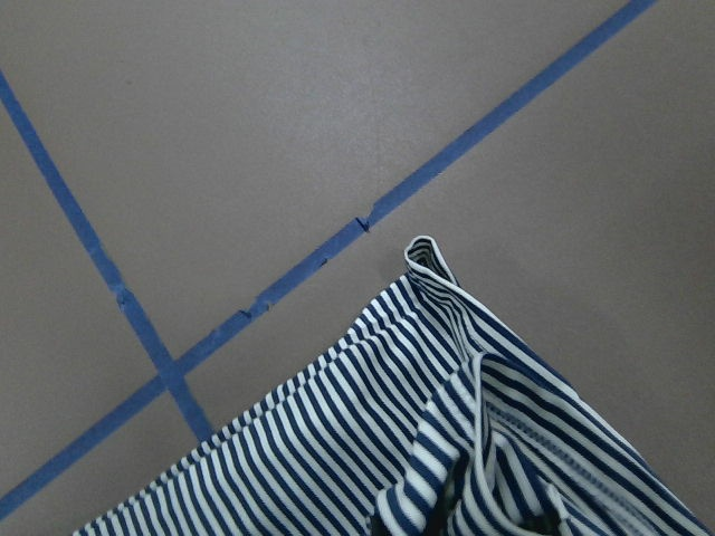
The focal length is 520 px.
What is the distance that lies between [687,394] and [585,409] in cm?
4.9

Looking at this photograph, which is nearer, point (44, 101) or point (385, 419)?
point (385, 419)

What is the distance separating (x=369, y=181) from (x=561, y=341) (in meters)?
0.13

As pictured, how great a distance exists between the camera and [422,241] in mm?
250

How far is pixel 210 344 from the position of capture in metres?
0.27

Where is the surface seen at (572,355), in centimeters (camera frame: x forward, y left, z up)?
(23.1, -9.6, -4.0)

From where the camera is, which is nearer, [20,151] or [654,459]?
[654,459]

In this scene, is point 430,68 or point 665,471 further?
point 430,68

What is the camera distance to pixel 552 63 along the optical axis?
0.931 feet

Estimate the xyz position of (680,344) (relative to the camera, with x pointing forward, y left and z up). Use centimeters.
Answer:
(22.5, -14.0, -3.4)

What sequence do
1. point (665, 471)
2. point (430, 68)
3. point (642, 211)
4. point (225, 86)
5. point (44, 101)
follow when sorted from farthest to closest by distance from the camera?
point (44, 101) → point (225, 86) → point (430, 68) → point (642, 211) → point (665, 471)

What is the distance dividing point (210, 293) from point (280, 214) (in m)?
0.06

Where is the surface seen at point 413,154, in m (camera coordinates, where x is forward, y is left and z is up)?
(0.280, -0.030, 0.061)

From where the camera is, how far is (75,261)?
299 millimetres

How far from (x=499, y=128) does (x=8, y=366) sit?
0.979ft

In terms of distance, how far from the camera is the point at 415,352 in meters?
0.24

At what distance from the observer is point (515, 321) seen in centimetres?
24.1

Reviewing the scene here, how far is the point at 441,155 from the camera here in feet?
0.91

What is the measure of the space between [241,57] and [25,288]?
19.1 cm

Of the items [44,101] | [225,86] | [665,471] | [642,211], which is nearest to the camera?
[665,471]

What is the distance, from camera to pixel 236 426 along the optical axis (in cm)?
24.6

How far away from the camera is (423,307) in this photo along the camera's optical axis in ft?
0.80

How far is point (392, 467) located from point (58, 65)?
347mm
